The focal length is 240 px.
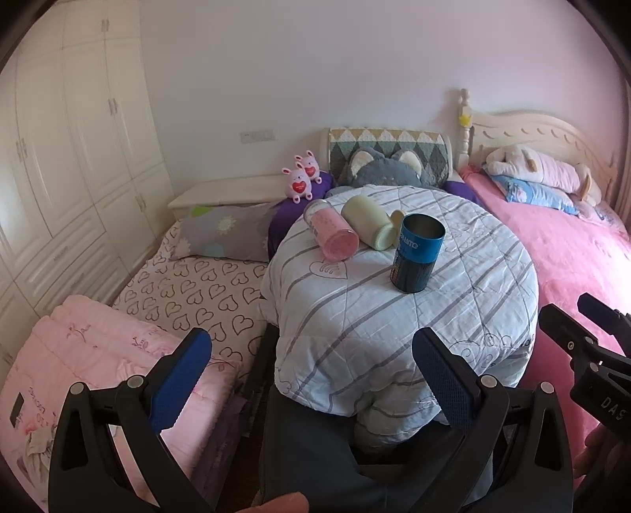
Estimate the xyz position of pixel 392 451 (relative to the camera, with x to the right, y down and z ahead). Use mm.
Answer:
(185, 432, 400)

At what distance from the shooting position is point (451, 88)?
0.970 meters

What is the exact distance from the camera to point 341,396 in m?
0.387

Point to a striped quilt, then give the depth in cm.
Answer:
(394, 316), 32.7 cm

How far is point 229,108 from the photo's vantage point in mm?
1378

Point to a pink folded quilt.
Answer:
[99,355]

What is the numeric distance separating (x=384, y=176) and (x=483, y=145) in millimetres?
757

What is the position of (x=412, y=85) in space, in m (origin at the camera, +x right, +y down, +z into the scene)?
(0.590, -1.005, 1.039)

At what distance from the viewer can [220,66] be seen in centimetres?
117.7

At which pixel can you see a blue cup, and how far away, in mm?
(417, 253), 309 mm

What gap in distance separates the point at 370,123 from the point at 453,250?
3.801 feet

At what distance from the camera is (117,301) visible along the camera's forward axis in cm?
103.6

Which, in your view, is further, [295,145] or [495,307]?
[295,145]

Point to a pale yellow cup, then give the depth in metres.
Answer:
(369, 222), 0.434 metres

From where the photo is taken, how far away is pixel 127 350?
54.0 cm

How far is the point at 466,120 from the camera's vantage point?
99.9 cm

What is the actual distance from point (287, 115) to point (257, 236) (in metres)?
0.830

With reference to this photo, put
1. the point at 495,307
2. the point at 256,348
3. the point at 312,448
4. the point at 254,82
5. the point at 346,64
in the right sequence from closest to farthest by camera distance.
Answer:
the point at 495,307, the point at 312,448, the point at 256,348, the point at 346,64, the point at 254,82

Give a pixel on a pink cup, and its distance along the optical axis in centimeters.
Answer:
[331,230], 40.8 centimeters

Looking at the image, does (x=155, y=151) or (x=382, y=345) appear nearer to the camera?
(x=382, y=345)

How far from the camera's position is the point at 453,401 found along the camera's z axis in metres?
0.067

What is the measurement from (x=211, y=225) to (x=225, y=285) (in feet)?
1.256
